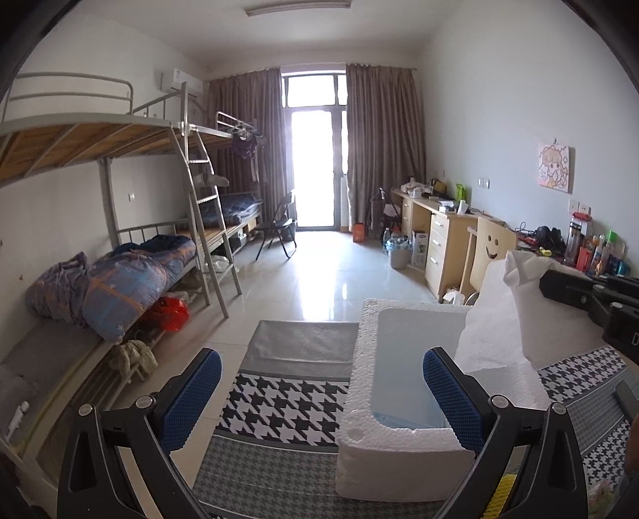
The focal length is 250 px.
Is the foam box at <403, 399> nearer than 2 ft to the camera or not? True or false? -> True.
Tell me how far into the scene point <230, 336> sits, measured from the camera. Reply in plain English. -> I'd estimate 5.2 ft.
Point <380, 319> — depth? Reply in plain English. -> 0.8 ft, roughly.
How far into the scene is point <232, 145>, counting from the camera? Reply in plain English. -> Looks like 8.4 ft.
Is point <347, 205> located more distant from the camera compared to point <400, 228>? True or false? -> True.
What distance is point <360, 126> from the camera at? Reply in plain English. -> Point <360, 126> sits about 10.0 ft away.
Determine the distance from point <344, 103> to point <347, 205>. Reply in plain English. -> Looks like 5.4 ft.
